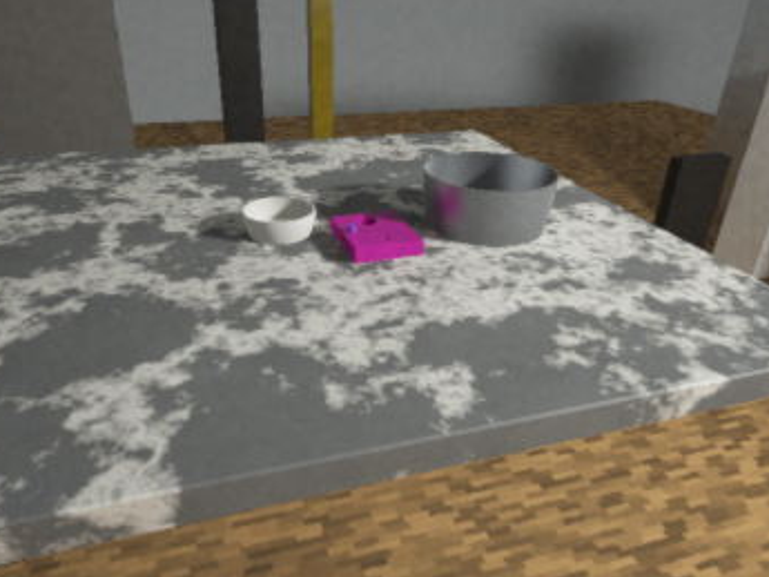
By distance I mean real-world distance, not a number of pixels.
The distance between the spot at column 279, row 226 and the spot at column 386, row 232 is 4.3in.
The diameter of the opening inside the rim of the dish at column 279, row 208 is 2.9in.
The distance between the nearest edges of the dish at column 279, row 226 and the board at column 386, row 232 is 0.7in.
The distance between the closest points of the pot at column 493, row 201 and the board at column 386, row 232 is 1.3in.
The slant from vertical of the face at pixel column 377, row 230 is 87°.
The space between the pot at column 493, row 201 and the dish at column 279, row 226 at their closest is 4.8in.
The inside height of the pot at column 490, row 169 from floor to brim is 2.4in.
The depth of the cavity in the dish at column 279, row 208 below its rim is 0.9in.
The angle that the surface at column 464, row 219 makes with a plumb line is 7°.
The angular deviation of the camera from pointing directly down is 61°.
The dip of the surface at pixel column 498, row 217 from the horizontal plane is 84°.
